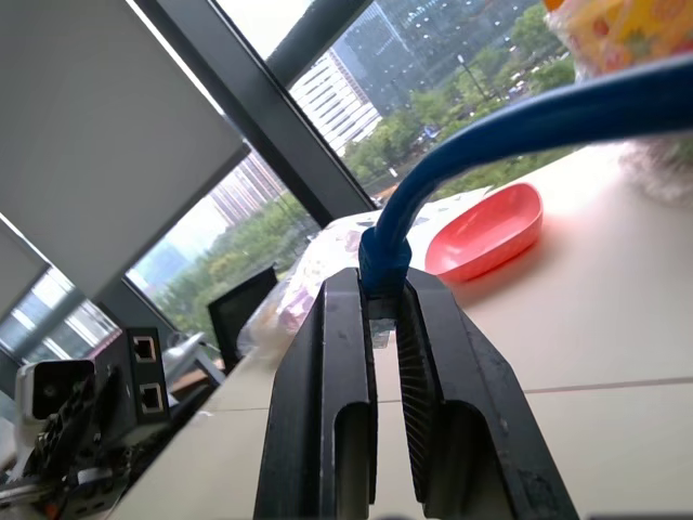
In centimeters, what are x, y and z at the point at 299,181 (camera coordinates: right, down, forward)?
(-10.0, -18.7, 102.2)

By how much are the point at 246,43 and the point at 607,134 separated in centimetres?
122.6

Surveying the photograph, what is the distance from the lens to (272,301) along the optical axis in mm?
721

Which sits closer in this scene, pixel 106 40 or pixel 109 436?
pixel 109 436

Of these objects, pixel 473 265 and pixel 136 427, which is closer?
pixel 136 427

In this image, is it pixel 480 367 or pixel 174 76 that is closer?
pixel 480 367

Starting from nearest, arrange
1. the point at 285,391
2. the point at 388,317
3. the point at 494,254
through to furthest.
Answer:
the point at 285,391, the point at 388,317, the point at 494,254

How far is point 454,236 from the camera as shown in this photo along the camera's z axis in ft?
1.714

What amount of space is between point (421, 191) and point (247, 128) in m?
1.011

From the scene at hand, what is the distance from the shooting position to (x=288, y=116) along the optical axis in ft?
3.579

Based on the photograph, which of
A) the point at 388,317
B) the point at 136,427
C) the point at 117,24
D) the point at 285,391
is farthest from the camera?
the point at 117,24

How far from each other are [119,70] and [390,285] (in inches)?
50.85

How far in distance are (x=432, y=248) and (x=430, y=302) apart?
1.520ft

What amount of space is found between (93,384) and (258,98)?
0.933 m

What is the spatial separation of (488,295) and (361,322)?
0.384 m

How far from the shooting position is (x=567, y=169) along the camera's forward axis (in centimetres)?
52.7

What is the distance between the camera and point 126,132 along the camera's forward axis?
3.961 feet

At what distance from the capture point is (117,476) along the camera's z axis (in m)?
0.221

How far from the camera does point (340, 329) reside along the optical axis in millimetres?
72

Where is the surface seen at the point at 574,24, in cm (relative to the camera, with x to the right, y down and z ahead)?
(15.8, -15.9, 28.5)

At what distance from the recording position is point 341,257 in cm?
65.2

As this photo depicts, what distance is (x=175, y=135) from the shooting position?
116.0 cm

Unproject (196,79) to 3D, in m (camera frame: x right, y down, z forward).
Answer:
(-0.364, -0.453, 1.066)
